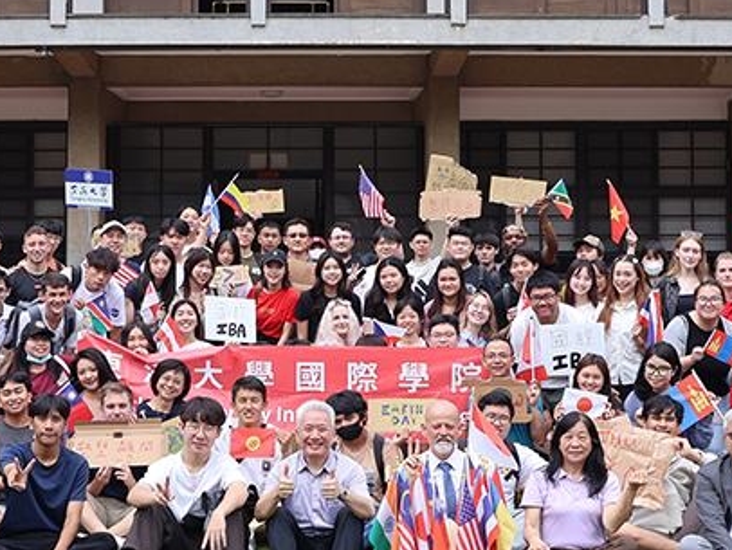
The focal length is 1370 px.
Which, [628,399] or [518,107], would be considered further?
[518,107]

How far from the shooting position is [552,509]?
7001mm

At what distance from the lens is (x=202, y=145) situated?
17.3m

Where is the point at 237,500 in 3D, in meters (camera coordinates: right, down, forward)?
(-0.64, 1.11, 6.90)

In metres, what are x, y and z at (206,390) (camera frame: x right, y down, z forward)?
(-1.00, 0.72, 8.60)

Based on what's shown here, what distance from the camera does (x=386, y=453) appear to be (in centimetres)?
733

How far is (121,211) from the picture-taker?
17.3 metres

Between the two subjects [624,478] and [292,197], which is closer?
[624,478]

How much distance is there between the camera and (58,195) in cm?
1731

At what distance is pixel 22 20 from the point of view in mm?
13934

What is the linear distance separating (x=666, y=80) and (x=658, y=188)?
7.58 feet

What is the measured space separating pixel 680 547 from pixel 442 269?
2751mm

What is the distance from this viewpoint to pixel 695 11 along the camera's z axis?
15.7 metres

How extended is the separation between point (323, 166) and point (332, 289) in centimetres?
799

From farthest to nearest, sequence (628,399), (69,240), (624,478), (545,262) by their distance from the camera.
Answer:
(69,240) → (545,262) → (628,399) → (624,478)

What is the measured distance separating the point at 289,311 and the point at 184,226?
152 cm

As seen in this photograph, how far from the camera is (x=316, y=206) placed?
58.6 ft

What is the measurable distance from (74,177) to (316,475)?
667cm

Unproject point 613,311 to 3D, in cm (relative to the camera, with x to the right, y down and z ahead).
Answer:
(156, 22, 871)

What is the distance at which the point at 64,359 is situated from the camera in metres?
8.51

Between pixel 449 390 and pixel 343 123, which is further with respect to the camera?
pixel 343 123

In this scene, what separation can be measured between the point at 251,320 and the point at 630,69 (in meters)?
8.17

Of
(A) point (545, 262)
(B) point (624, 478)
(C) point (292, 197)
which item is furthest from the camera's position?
(C) point (292, 197)
